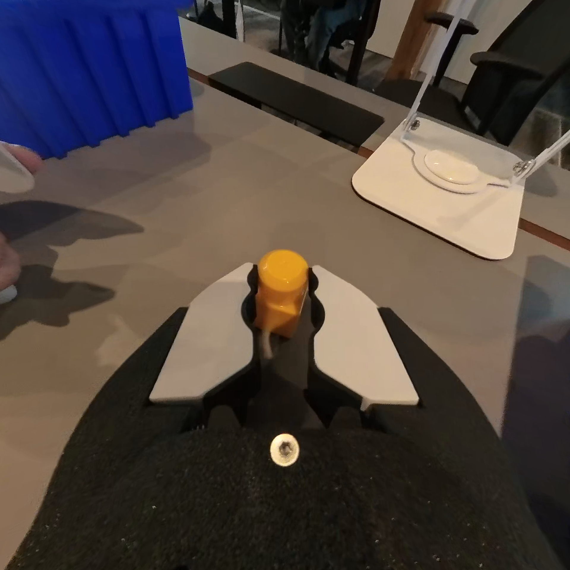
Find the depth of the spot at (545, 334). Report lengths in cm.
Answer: Its depth is about 18.6 cm.
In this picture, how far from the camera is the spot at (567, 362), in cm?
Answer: 17.5 cm from the camera.
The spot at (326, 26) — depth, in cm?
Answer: Maybe 155.5 cm.
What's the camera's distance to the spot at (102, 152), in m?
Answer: 0.243 m, roughly.
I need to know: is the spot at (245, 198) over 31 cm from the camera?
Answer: nope
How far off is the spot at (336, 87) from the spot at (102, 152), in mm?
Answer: They're about 351 mm apart.
